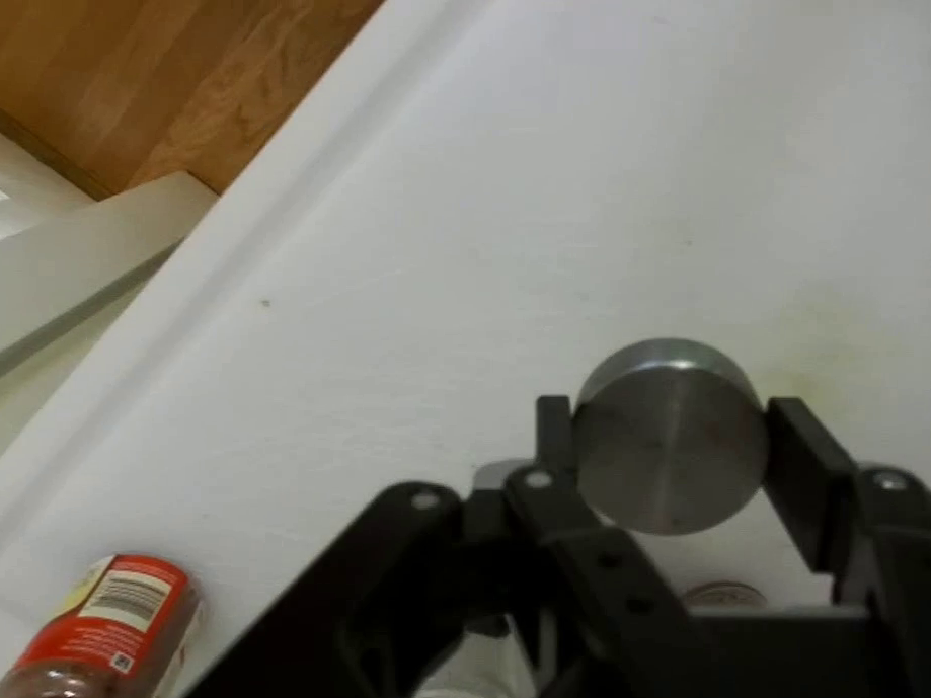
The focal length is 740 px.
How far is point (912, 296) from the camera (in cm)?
23.8
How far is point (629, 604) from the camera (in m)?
0.09
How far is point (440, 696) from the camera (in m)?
0.17
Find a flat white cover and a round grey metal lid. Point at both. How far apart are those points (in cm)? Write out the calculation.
Flat white cover: at (434, 305), depth: about 22.9 cm
Round grey metal lid: at (673, 455), depth: about 15.9 cm
Offset across the image: about 7.1 cm
Depth offset = 22.9 - 15.9 = 7.0 cm
Total distance = sqrt(offset across the image^2 + depth offset^2) = sqrt(7.1^2 + 7.0^2) = 10.0 cm
